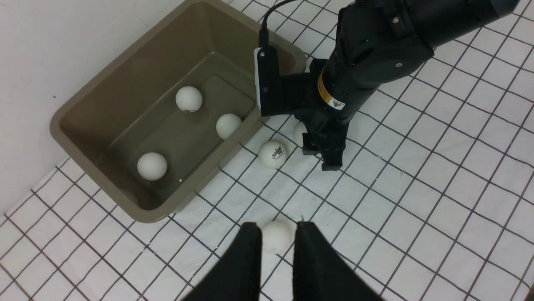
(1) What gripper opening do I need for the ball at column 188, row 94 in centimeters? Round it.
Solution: 4
